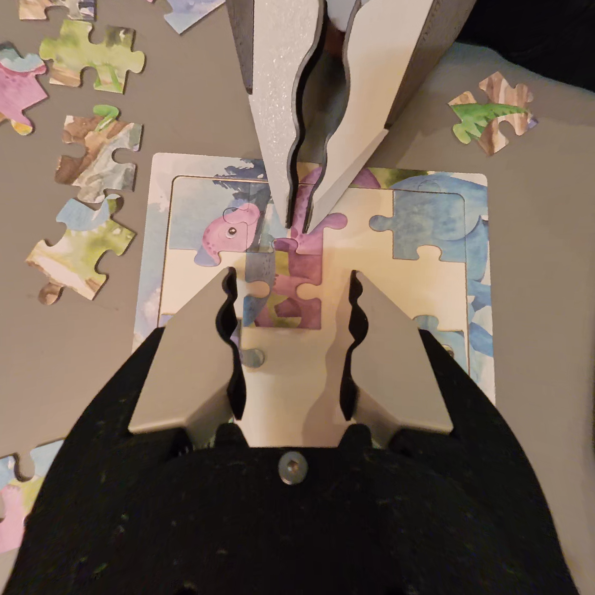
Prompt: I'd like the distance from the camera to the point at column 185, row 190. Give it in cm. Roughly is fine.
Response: about 16 centimetres

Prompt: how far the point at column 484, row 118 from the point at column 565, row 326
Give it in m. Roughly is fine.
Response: about 0.15 metres

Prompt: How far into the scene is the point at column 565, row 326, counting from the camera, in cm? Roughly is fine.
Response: about 16 centimetres

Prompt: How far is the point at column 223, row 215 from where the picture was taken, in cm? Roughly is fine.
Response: about 16 centimetres

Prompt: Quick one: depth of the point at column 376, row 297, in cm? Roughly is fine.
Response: about 11 centimetres

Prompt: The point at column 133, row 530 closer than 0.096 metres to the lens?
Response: yes

